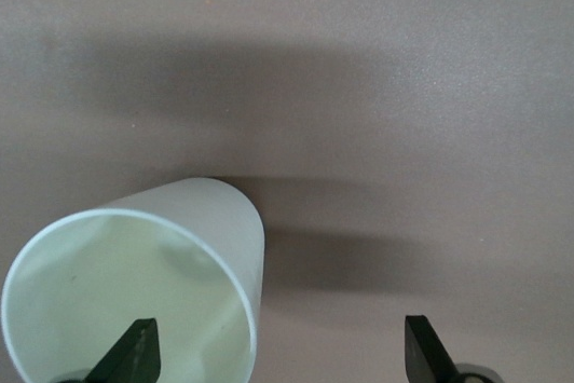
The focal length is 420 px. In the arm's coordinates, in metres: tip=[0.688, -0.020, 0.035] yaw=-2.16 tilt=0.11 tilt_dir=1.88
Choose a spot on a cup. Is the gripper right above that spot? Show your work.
Cup: pixel (171, 254)
Spot straight below the gripper: (291, 279)
Offset right in the picture ≈ -0.059 m
Offset up in the picture ≈ 0.012 m
Picture right, in the arm's axes = (cos(yaw), sin(yaw)) = (cos(-2.16), sin(-2.16)) = (-0.556, -0.831)
Picture up, in the arm's axes = (-sin(yaw), cos(yaw)) = (0.831, -0.556)
Move = offset right × picture right + offset up × picture up = -0.059 × (-0.556, -0.831) + 0.012 × (0.831, -0.556) = (0.043, 0.042) m
Goal = tip + move = (0.688, -0.020) + (0.043, 0.042) = (0.731, 0.022) m
Distance to move = √(0.043² + 0.042²) = 0.060 m
Lined up (within 0.02 m)? 0.060 ≥ 0.02, so no
